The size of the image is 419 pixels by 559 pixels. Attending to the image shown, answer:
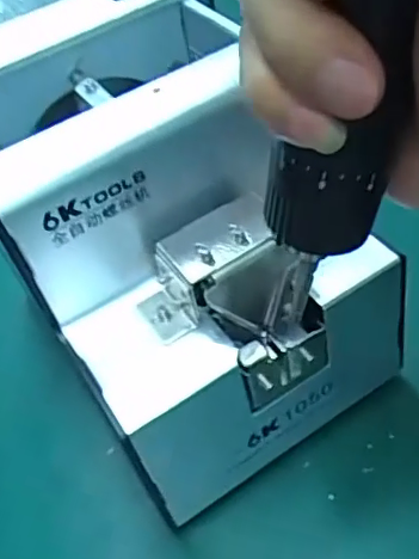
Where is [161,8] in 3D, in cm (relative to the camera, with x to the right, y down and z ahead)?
(-2.0, -11.7, 29.4)

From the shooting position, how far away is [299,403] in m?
0.28

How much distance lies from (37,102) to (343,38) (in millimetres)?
184

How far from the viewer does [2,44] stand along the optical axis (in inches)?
11.61

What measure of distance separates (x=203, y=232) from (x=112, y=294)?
45 millimetres

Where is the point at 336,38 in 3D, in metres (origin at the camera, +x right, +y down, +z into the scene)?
(0.027, -0.052, 0.144)

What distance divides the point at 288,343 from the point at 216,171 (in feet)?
0.23

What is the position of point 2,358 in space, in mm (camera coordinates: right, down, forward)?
(-103, 40, 346)

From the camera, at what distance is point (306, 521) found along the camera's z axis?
0.28m

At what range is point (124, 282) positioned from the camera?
0.27 meters

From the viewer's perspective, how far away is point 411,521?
0.903ft

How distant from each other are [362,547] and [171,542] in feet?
0.26

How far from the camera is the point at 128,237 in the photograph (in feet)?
0.87

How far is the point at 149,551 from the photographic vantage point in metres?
0.28

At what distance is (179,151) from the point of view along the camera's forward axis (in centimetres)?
24.0

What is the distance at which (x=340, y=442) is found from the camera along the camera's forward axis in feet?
0.96

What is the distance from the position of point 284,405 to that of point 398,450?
59 millimetres
